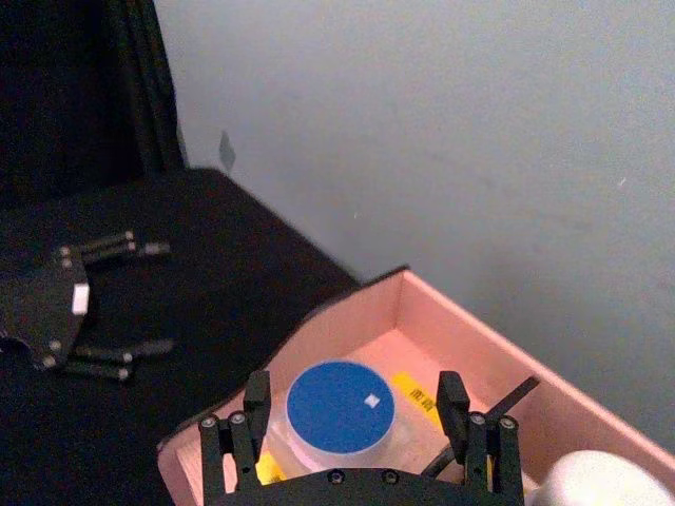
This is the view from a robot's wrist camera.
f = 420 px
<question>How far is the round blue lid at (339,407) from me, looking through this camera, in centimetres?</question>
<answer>About 20.2 cm.</answer>
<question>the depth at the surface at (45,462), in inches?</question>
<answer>Close to 12.4 in.</answer>
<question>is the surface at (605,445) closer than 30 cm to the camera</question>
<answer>Yes.</answer>
